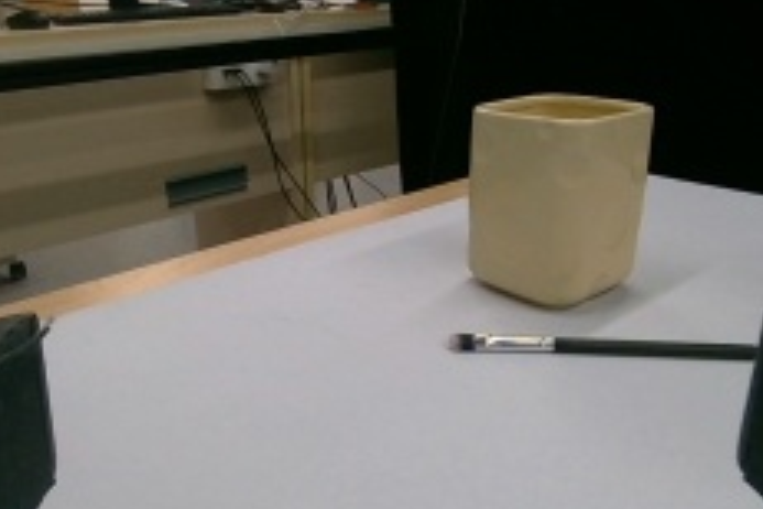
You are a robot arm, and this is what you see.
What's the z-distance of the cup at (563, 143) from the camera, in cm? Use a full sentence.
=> Seen from the camera, the cup at (563, 143) lies at a depth of 37.3 centimetres.
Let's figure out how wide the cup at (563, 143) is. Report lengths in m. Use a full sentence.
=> Side to side, the width of the cup at (563, 143) is about 0.097 metres.
